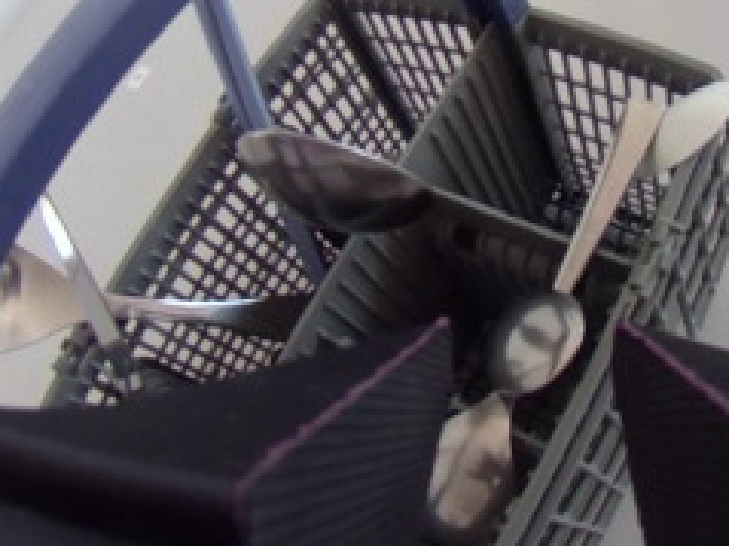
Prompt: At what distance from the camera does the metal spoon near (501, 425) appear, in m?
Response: Roughly 0.160 m from the viewpoint.

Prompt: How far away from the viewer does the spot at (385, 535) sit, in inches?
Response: The camera is 3.2 in from the spot at (385, 535).

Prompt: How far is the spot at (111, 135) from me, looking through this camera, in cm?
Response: The camera is 44.8 cm from the spot at (111, 135).

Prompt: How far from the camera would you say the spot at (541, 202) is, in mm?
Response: Close to 254 mm.

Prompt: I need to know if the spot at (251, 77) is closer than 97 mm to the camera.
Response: no

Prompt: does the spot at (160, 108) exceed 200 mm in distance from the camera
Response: yes

